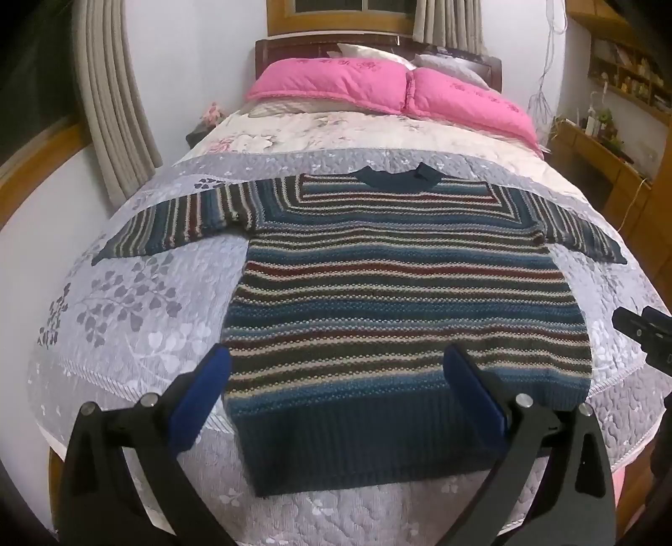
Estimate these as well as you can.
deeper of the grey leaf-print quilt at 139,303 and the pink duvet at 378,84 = pink duvet
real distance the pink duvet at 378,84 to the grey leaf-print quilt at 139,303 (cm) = 108.6
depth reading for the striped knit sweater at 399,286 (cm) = 32.9
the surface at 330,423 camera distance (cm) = 21.2
